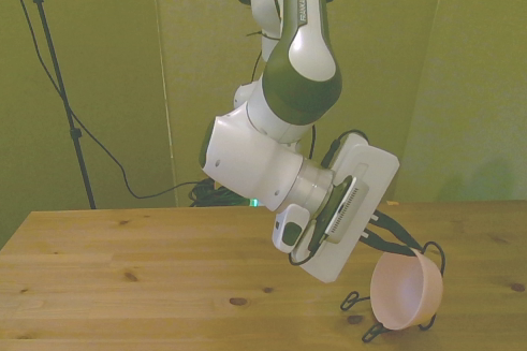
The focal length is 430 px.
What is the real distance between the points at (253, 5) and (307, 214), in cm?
35.8
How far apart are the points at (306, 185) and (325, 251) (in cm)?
10.3
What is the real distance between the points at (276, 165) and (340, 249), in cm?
15.0
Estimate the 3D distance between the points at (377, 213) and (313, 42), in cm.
23.9
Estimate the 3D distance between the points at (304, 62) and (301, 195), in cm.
16.0
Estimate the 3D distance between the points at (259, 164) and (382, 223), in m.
0.197
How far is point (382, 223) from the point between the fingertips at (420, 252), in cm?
7.6
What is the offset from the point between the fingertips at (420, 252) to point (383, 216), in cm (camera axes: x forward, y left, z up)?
-2.0, 6.0, 5.1
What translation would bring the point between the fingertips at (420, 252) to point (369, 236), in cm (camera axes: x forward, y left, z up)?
-1.5, 7.8, 2.3
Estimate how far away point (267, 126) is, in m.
0.564
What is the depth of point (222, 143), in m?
0.544
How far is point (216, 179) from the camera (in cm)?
57.4
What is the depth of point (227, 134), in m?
0.547
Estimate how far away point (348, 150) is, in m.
0.569
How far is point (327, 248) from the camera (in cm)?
59.0
